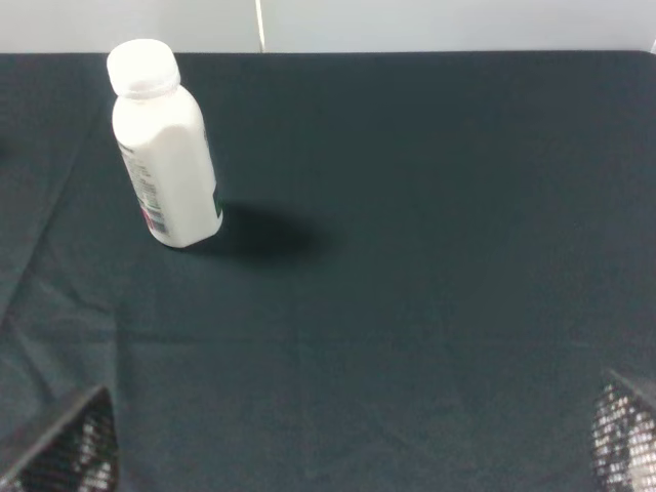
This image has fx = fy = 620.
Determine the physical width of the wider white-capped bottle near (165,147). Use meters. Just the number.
0.056
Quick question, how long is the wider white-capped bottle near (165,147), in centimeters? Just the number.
15.5
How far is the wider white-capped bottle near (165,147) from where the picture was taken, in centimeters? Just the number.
41.0
